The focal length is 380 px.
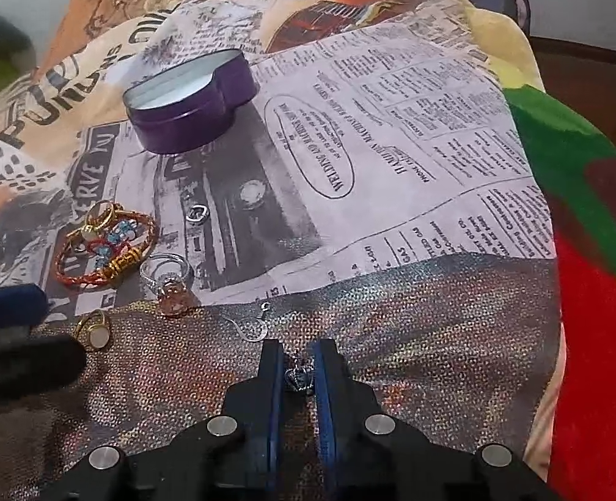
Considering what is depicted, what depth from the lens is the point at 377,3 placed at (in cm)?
37.0

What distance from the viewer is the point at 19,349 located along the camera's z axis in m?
0.089

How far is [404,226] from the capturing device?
0.149 metres

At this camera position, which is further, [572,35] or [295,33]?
[572,35]

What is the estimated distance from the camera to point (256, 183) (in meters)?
0.185

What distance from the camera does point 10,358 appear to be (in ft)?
0.284

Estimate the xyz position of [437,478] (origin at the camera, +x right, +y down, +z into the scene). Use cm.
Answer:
(2.6, 4.4, 6.1)

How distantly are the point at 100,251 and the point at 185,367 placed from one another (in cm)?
9.1

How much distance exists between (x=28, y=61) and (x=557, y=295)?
2064 millimetres

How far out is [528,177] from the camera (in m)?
0.163

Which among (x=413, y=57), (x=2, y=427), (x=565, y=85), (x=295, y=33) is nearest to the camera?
(x=2, y=427)

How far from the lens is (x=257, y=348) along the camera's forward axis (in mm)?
125

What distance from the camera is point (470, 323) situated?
11.9 cm

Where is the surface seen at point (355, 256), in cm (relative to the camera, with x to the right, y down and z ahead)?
(1.8, 0.2, 14.4)

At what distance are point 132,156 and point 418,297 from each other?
8.61 inches

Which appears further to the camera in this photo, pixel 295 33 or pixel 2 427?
pixel 295 33

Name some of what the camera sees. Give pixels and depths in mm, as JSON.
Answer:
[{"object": "small silver charm", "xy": [298, 377], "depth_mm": 116}, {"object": "earring hook", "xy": [252, 326], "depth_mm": 131}]

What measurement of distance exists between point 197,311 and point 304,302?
1.62 inches
